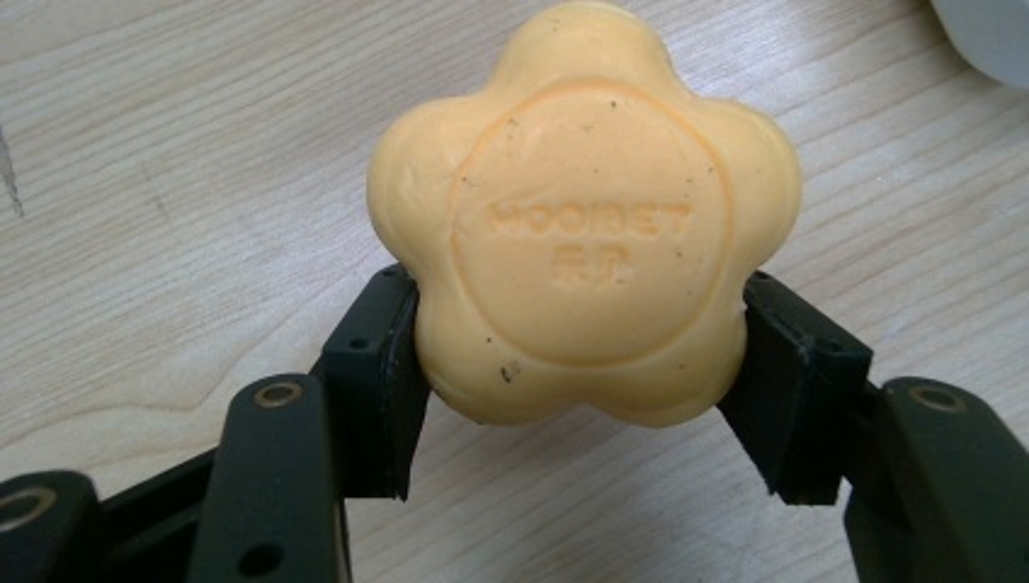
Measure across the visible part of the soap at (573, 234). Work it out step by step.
True size ≈ 5.9 cm
Edges: (412, 110), (739, 362)
Size in the image = sqrt((739 - 412)^2 + (362 - 110)^2) = 413 px
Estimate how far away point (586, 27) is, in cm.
6.7
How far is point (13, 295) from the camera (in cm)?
14.0
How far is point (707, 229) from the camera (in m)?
0.065
